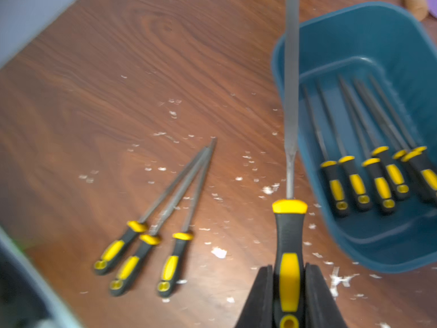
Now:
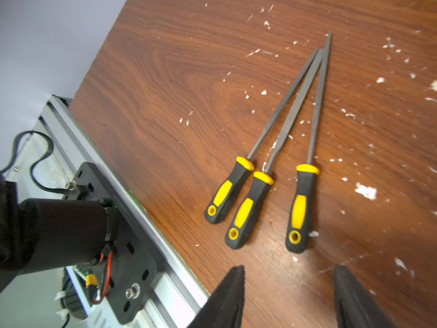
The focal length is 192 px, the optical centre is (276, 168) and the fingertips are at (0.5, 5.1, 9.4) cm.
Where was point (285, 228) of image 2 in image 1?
[157, 280]
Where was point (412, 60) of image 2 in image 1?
[257, 170]
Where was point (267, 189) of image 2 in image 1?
[152, 248]
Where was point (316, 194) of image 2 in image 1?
[187, 253]
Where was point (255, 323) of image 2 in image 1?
out of view
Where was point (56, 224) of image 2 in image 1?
out of view
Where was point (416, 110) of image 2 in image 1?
[254, 202]
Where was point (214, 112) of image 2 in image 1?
[117, 176]
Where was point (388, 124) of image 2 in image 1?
[238, 209]
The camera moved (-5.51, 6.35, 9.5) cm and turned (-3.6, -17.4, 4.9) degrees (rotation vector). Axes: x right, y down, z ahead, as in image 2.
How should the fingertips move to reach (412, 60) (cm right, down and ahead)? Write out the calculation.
Match in image 1: (257, 170)
Lens distortion: small, but non-square pixels can throw off triangulation
Depth ~ 14.8 cm
Right of the camera ~ 10.5 cm
Down from the camera ~ -7.7 cm
Offset = (right, down, depth) - fingertips = (10.5, -7.7, 14.8) - (0.5, 5.1, 9.4) = (10.0, -12.8, 5.4) cm
Would the fingertips close on that exact spot? no
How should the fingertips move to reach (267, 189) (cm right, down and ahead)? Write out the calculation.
Match in image 1: (152, 248)
Lens distortion: small, but non-square pixels can throw off triangulation
Depth ~ 16.4 cm
Right of the camera = (x - centre x) * depth / focal length = (267 - 276) * 16.4 / 192 = -0.8 cm
Down from the camera = (y - centre y) * depth / focal length = (189 - 168) * 16.4 / 192 = 1.8 cm
Offset = (right, down, depth) - fingertips = (-0.8, 1.8, 16.4) - (0.5, 5.1, 9.4) = (-1.3, -3.3, 7.0) cm
Would the fingertips close on that exact spot? no
